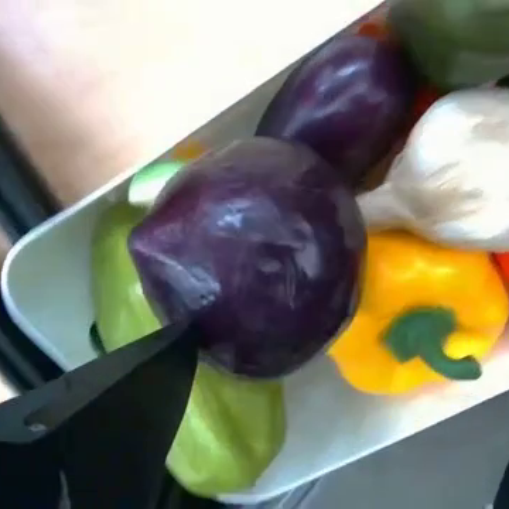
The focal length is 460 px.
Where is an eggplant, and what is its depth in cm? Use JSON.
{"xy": [246, 242], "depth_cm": 9.9}
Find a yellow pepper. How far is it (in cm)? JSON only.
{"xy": [416, 341], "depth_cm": 15.8}
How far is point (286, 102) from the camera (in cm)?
14.2
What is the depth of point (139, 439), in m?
0.077
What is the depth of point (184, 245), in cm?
10.1
